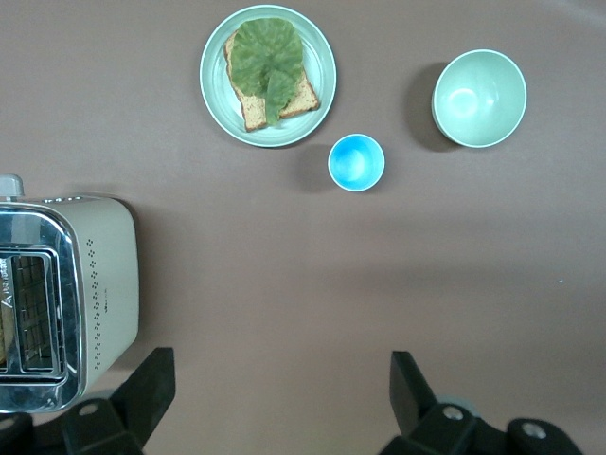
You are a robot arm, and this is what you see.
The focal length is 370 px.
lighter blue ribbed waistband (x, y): Not visible
